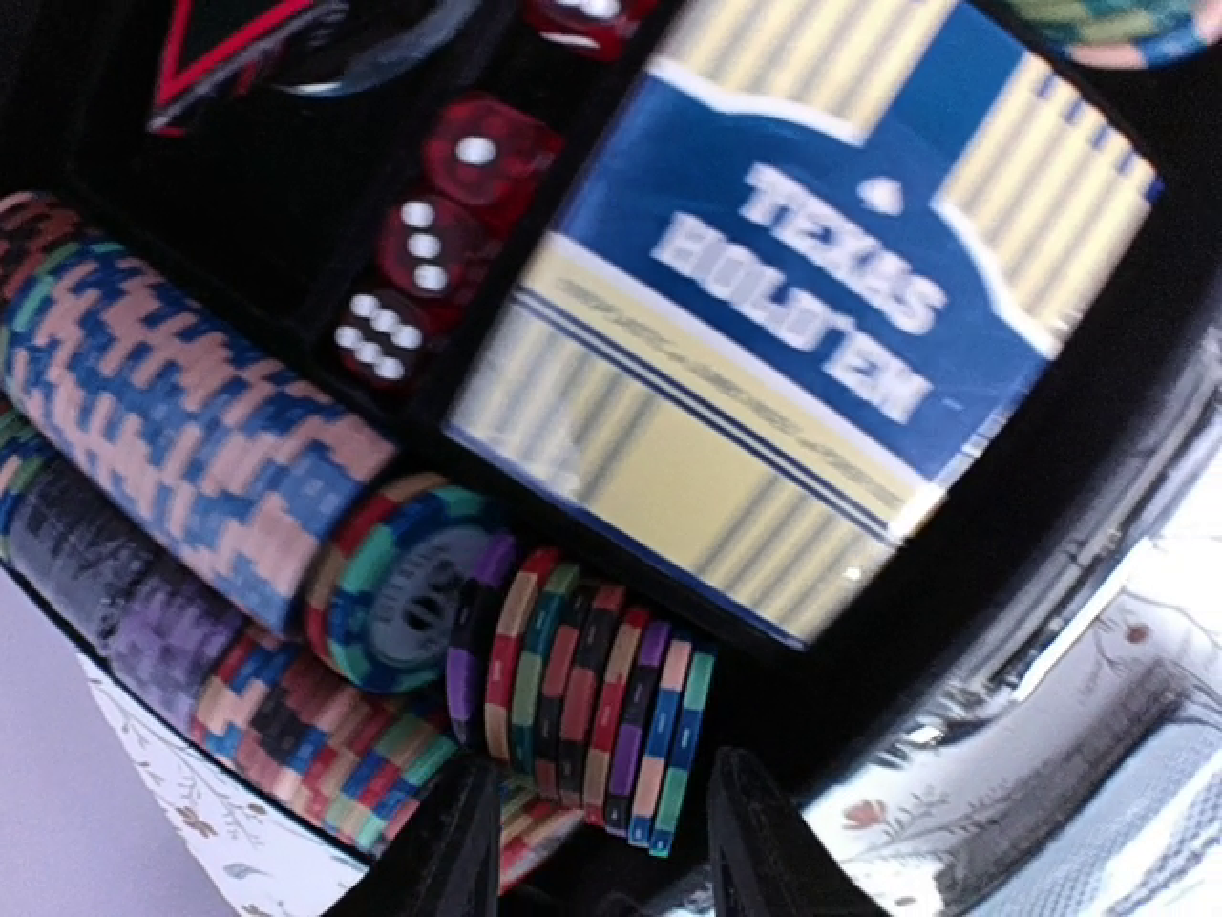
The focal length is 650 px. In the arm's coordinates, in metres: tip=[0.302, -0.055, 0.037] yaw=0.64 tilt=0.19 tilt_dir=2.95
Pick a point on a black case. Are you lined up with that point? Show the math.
Black case: pixel (287, 186)
Where the gripper would land: (607, 778)
Error right in the picture ≈ -0.056 m
Error up in the picture ≈ 0.091 m
Picture right, in the arm's axes = (cos(yaw), sin(yaw)) = (cos(0.64), sin(0.64)) = (0.802, 0.597)
Picture up, in the arm's axes = (-sin(yaw), cos(yaw)) = (-0.597, 0.802)
Move = error right × picture right + error up × picture up = -0.056 × (0.802, 0.597) + 0.091 × (-0.597, 0.802) = (-0.099, 0.040) m
Target = tip + move = (0.302, -0.055) + (-0.099, 0.040) = (0.203, -0.015) m
Length of the move = √((-0.099)² + 0.040²) = 0.107 m
Lined up (within 0.02 m)? 0.107 ≥ 0.02, so no
